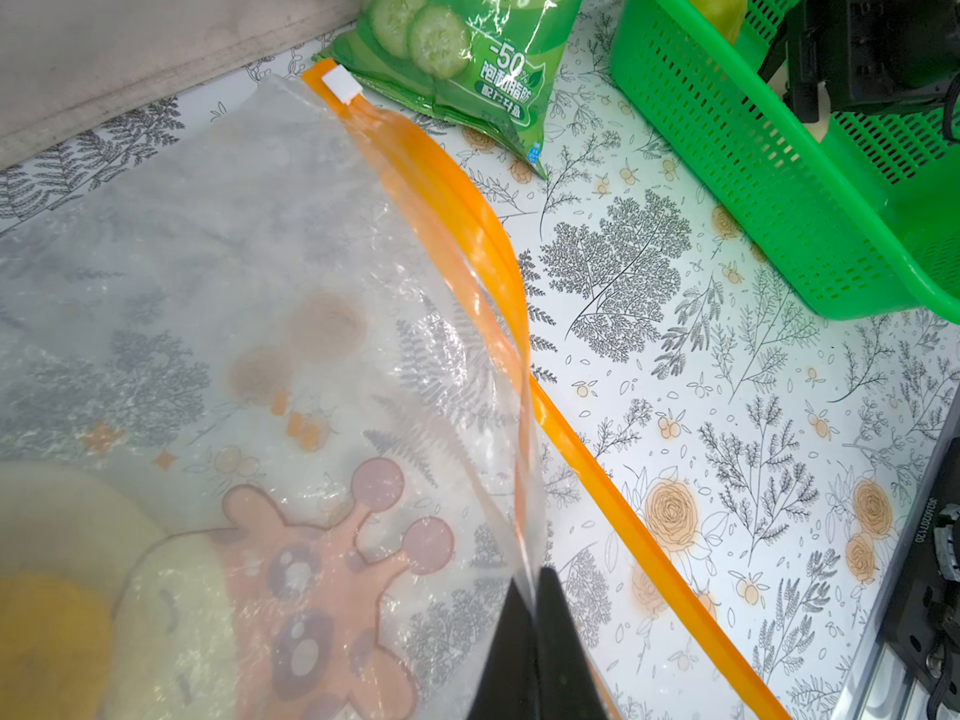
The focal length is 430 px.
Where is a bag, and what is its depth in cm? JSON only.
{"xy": [456, 41], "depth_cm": 25.2}
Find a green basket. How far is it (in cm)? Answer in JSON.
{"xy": [926, 196], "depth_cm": 42.3}
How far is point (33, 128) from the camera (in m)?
0.217
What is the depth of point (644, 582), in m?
0.256
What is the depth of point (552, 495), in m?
0.255
